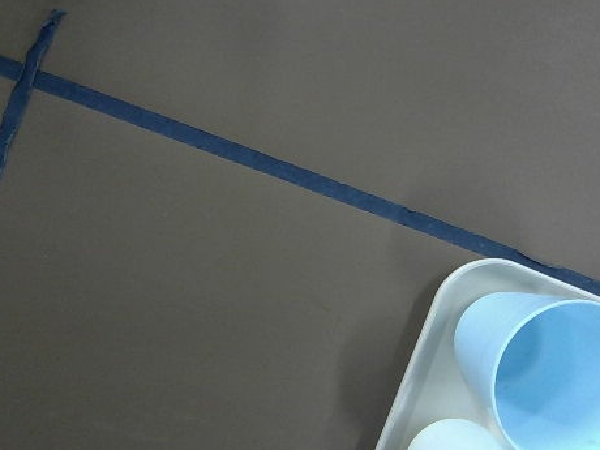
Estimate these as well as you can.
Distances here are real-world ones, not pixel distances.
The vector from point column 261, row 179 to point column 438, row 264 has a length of 11 cm.
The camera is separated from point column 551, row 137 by 34 cm.
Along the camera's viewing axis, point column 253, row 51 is 33 cm out.
